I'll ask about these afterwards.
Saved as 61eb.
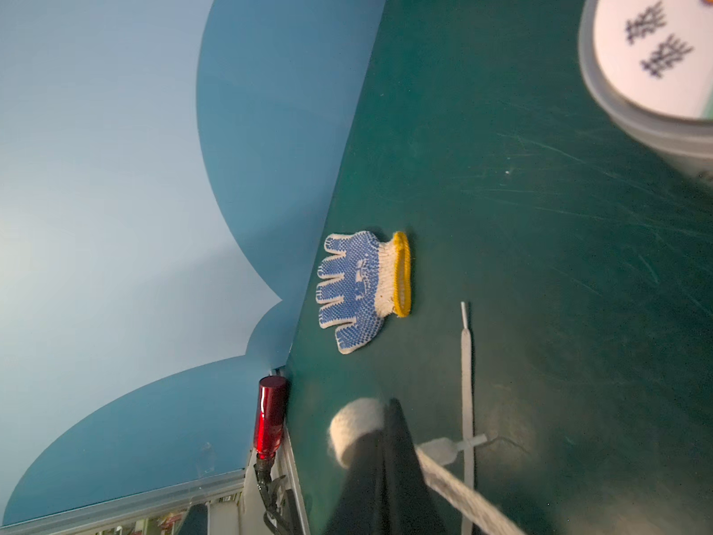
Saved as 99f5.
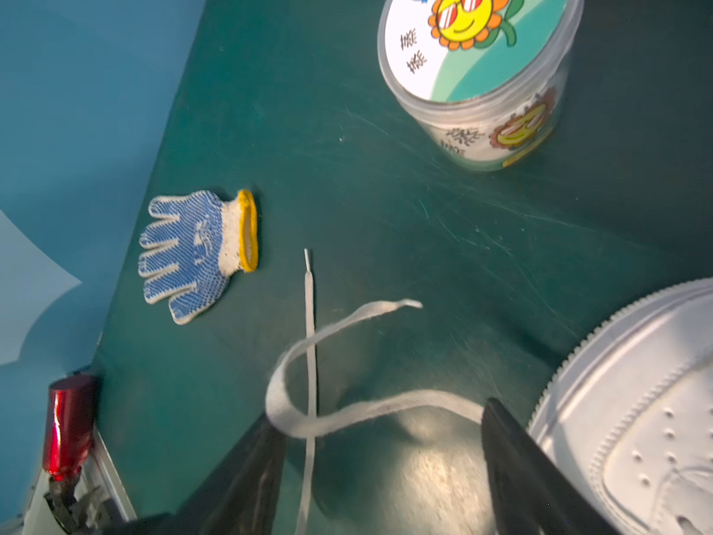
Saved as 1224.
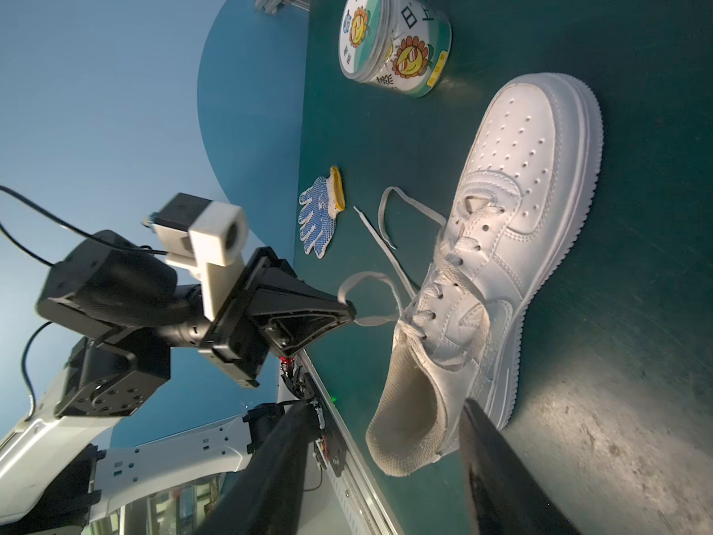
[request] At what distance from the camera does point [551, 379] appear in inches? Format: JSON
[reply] {"estimate_in": 8.7}
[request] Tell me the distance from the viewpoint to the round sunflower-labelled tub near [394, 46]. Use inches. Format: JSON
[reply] {"estimate_in": 10.0}
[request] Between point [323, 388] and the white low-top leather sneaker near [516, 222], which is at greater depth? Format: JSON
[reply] {"estimate": "point [323, 388]"}
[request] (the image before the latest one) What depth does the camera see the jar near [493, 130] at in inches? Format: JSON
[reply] {"estimate_in": 5.3}
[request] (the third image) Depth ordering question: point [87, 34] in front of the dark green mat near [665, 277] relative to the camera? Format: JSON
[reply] {"estimate": false}
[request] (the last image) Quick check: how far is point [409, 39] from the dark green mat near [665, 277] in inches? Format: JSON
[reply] {"estimate_in": 10.1}
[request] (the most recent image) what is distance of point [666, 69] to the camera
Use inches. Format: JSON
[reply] {"estimate_in": 5.8}
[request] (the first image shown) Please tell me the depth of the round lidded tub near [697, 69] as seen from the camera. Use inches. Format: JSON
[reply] {"estimate_in": 2.4}
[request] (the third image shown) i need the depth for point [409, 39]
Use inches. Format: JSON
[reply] {"estimate_in": 10.1}
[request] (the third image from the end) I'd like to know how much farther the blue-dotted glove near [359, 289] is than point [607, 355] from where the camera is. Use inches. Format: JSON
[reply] {"estimate_in": 8.3}
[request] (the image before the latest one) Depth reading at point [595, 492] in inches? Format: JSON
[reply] {"estimate_in": 4.7}
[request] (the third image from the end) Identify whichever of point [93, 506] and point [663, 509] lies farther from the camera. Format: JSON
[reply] {"estimate": "point [93, 506]"}
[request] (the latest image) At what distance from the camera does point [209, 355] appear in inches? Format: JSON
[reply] {"estimate_in": 8.9}
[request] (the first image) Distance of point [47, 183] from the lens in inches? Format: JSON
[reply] {"estimate_in": 15.4}
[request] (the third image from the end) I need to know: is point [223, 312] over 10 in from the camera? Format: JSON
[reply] {"estimate": true}
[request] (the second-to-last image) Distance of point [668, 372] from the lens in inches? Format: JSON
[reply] {"estimate_in": 4.4}
